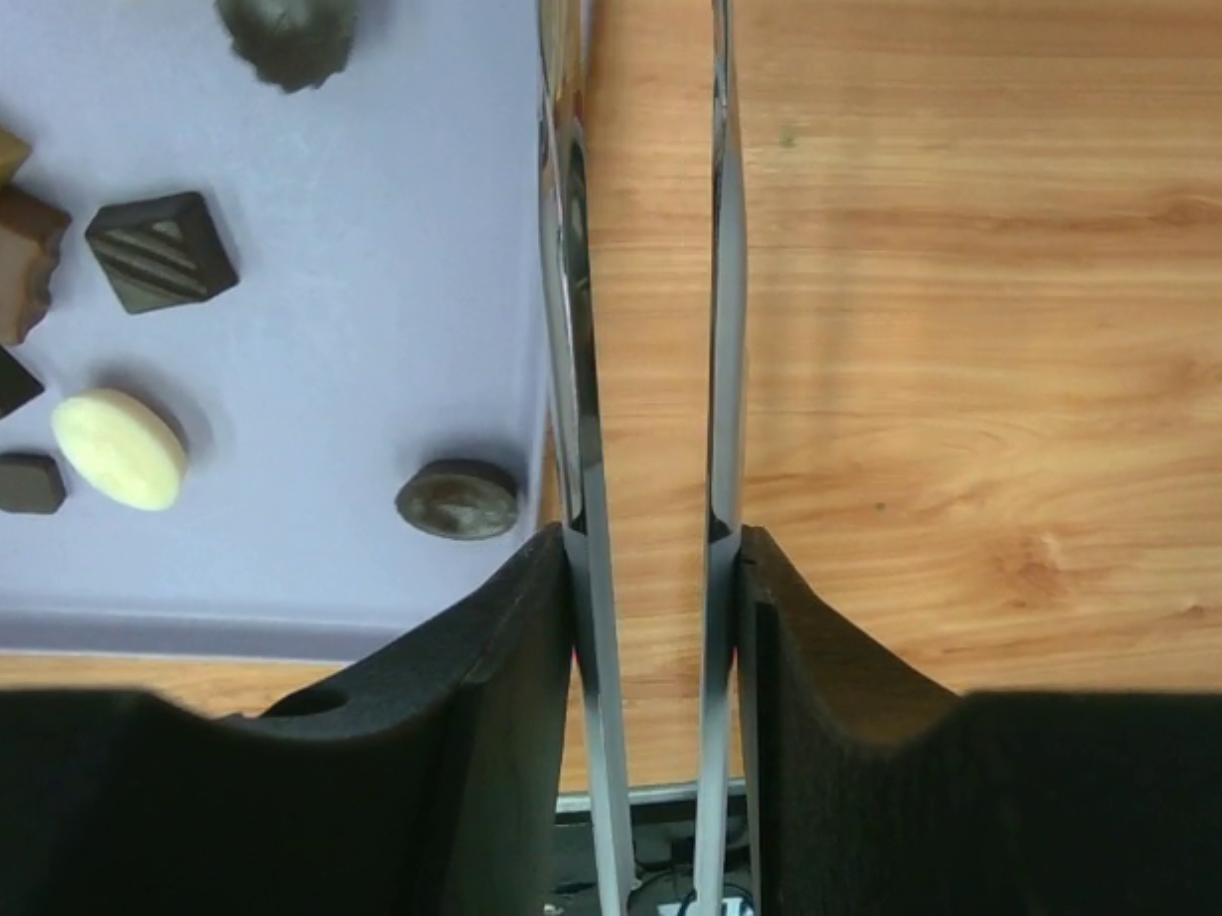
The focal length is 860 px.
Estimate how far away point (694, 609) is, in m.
0.324
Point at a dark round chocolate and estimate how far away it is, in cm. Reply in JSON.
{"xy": [456, 503], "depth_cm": 26.1}
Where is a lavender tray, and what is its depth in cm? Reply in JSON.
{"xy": [356, 368], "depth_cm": 25.1}
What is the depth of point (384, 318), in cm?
24.4
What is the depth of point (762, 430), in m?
0.283
